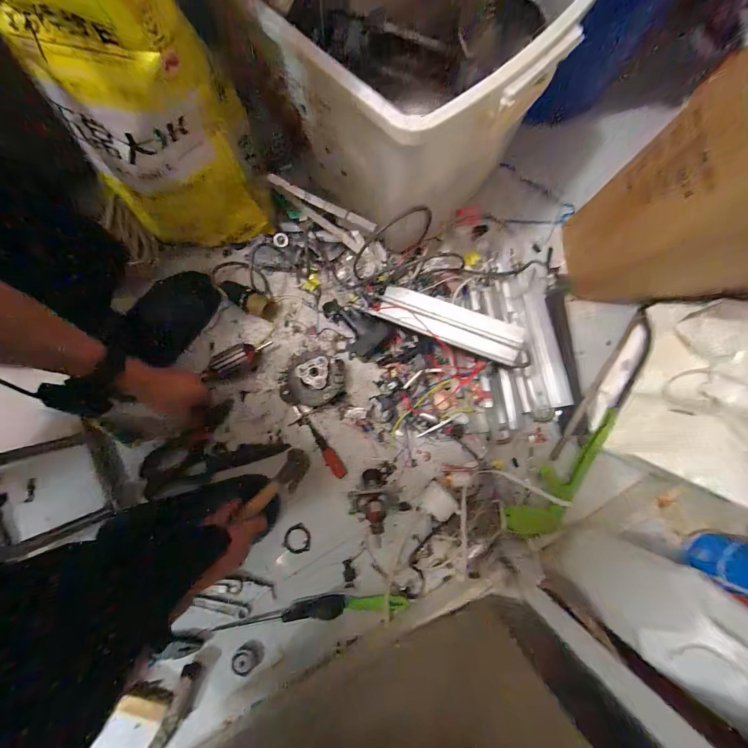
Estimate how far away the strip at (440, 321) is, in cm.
58.5
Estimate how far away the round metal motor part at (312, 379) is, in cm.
60.0
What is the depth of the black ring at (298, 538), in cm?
57.4
